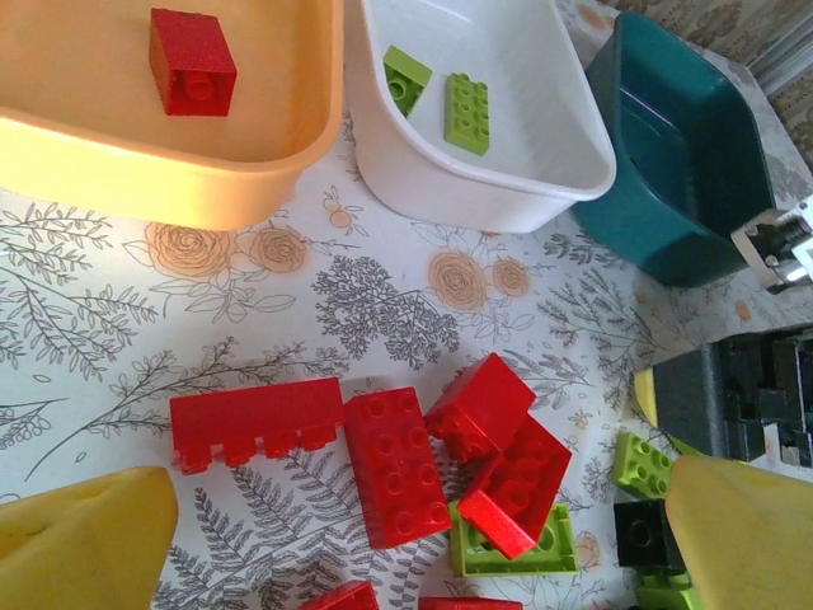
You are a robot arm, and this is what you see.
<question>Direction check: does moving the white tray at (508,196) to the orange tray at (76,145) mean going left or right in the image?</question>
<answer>left</answer>
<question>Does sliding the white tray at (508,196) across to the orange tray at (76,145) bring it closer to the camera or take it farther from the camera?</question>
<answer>closer</answer>
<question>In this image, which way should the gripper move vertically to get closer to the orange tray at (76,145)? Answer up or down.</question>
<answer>up</answer>
